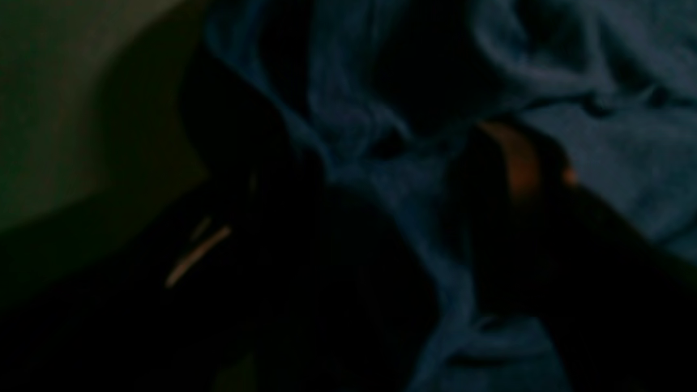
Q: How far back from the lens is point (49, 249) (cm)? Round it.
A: Approximately 11 cm
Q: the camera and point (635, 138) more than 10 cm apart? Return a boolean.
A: True
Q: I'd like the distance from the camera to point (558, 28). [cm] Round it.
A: Approximately 12 cm
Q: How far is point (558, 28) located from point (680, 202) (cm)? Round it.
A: Approximately 8 cm
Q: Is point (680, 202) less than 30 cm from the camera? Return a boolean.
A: True
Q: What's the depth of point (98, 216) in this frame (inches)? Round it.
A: Approximately 4 in
